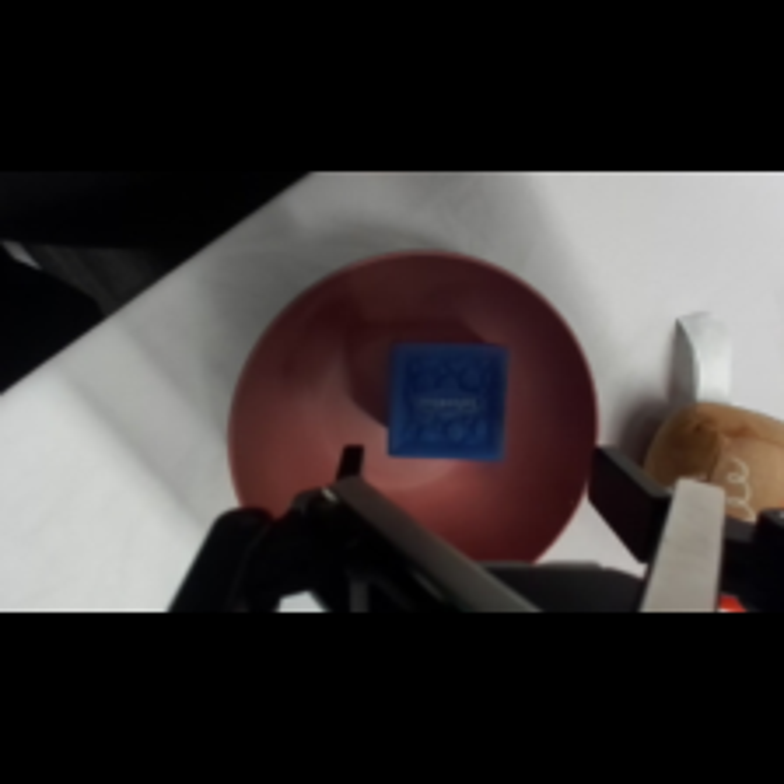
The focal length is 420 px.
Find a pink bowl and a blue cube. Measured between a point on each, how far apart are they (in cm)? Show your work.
Pink bowl: at (313, 386), depth ~ 23.1 cm
Blue cube: at (446, 400), depth ~ 18.6 cm
Difference across the image ~ 6.7 cm
Depth difference = 23.1 - 18.6 = 4.5 cm
Total distance = sqrt(difference across the image**2 + depth difference**2) = sqrt(6.7**2 + 4.5**2) = 8.1 cm
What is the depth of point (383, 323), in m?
0.230
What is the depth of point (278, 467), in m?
0.210
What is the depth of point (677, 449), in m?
0.232
